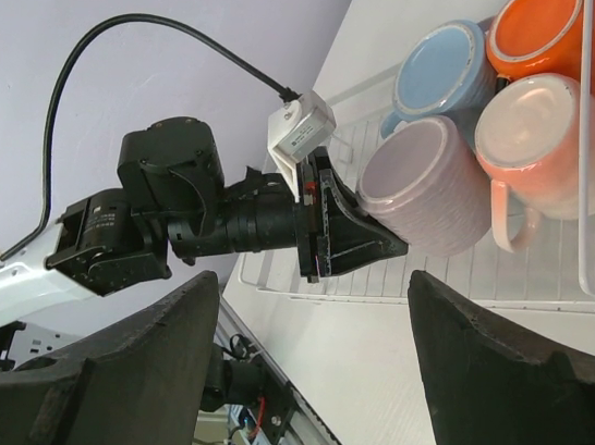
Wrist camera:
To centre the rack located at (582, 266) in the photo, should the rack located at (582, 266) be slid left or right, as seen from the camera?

left

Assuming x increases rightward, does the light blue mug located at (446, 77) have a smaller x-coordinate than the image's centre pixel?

no

